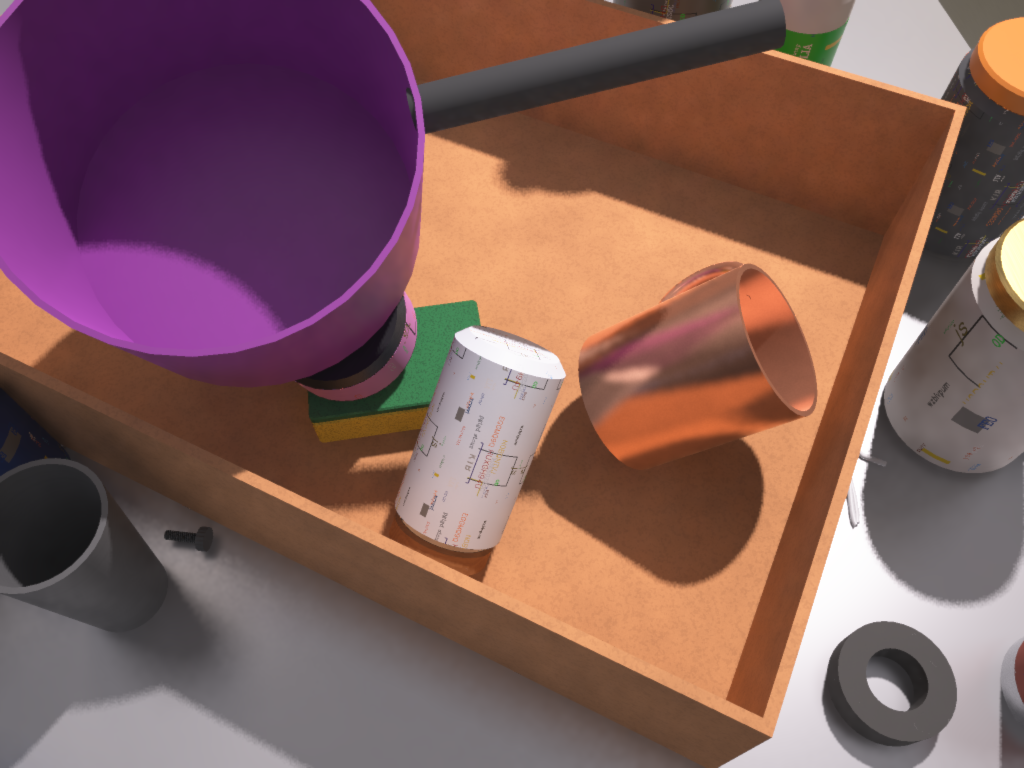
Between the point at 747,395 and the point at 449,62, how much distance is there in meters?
0.398

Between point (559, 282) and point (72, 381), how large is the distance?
334 mm

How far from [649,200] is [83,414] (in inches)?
16.20

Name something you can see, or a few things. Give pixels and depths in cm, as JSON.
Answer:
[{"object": "mug", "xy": [698, 368], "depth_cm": 43.5}, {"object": "jar", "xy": [475, 446], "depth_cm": 43.0}]

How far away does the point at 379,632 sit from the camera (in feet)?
1.569

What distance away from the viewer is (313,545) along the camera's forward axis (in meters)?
0.439

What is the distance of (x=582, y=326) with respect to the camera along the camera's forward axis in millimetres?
579

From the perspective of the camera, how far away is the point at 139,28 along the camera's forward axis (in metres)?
0.437

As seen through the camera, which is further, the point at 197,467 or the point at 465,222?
the point at 465,222

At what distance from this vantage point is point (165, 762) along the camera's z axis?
17.51 inches

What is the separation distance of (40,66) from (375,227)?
0.590 ft

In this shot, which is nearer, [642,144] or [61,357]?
[61,357]

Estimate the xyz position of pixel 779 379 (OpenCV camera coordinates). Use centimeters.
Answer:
(15.5, -0.3, 49.1)

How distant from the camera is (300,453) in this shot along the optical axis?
532 mm

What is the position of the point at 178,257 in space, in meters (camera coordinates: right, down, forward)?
(-0.187, -0.071, 0.474)

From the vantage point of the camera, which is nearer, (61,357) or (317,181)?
(317,181)

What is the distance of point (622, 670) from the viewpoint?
0.359 m

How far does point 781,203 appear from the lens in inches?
24.99
